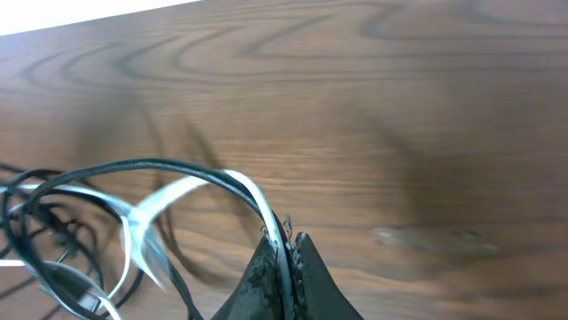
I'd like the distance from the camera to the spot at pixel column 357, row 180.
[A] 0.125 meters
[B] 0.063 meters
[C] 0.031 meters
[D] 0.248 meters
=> D
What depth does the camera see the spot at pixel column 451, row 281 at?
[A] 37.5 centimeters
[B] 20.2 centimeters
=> B
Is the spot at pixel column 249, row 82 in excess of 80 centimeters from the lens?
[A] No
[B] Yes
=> A
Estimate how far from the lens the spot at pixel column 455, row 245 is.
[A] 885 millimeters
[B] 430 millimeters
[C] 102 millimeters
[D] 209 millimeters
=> D
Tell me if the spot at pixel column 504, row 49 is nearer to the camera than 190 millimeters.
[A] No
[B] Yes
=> A
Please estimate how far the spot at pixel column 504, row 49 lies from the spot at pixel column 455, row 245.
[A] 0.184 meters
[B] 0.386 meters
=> A
